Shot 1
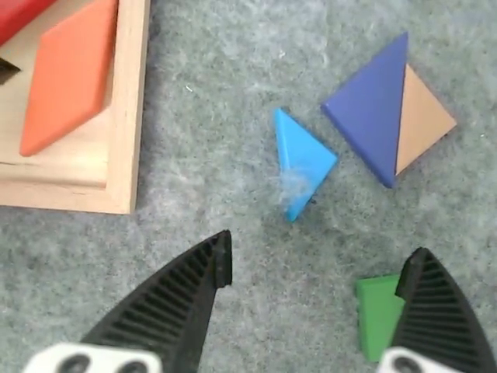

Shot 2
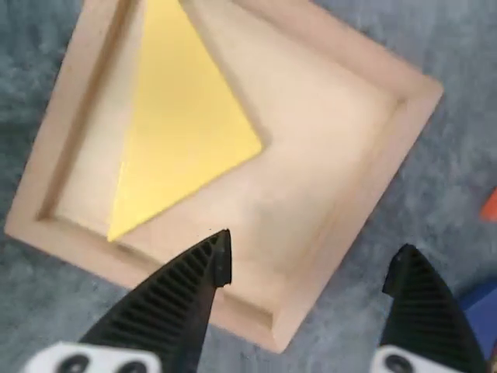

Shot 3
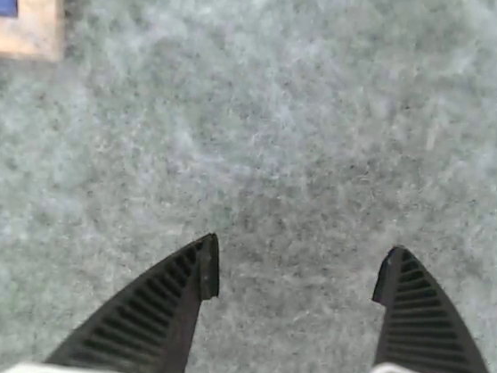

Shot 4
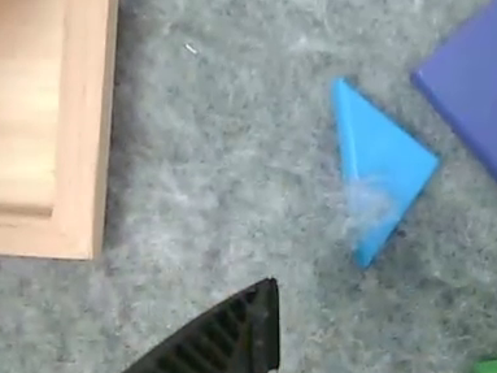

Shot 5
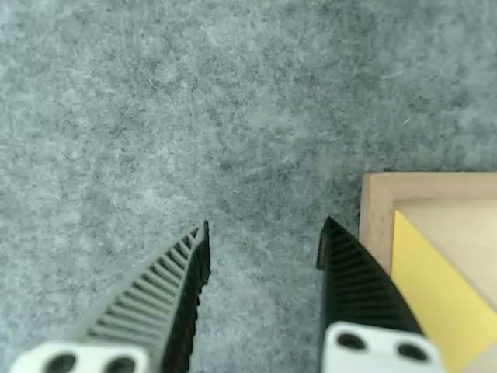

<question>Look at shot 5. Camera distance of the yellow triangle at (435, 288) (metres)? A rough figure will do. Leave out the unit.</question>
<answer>0.13</answer>
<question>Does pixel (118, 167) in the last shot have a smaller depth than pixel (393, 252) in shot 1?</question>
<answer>yep</answer>
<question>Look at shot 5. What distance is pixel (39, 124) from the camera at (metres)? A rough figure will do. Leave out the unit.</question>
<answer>0.13</answer>
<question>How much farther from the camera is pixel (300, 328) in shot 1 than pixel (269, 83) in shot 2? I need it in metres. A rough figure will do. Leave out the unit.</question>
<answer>0.03</answer>
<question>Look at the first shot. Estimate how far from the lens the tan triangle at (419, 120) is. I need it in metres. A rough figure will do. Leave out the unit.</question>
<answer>0.15</answer>
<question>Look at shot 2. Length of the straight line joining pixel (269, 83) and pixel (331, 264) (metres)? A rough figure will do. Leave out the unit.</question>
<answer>0.07</answer>
